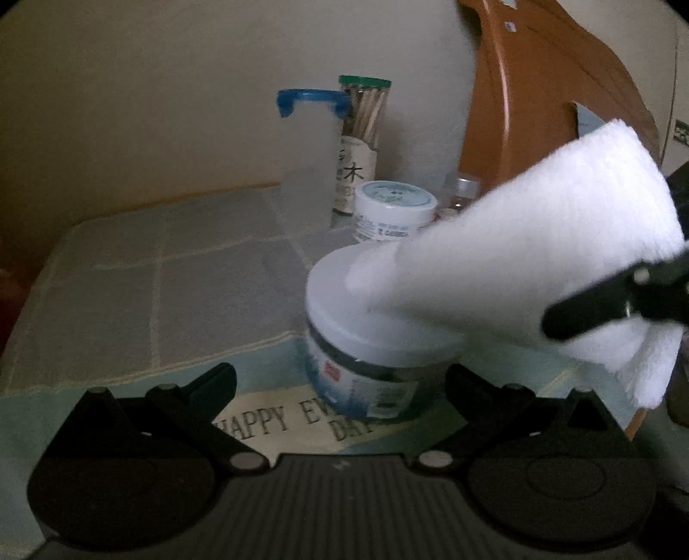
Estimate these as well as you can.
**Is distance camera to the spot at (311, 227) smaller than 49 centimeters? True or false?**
true

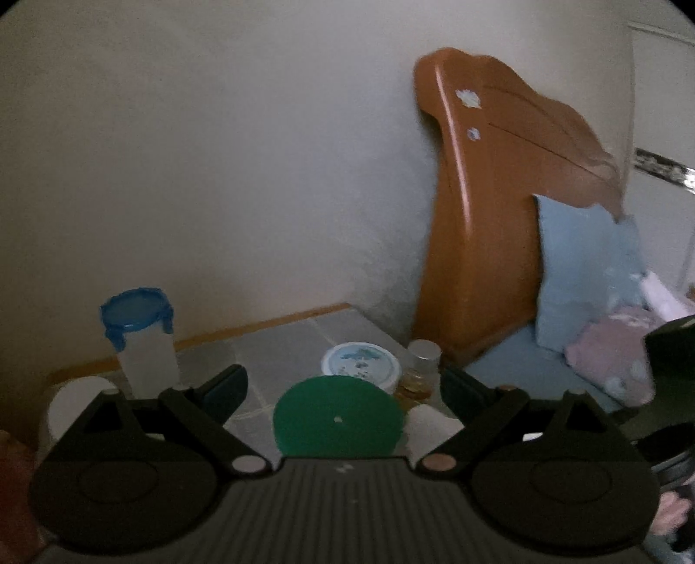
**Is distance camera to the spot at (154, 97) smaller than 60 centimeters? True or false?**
true

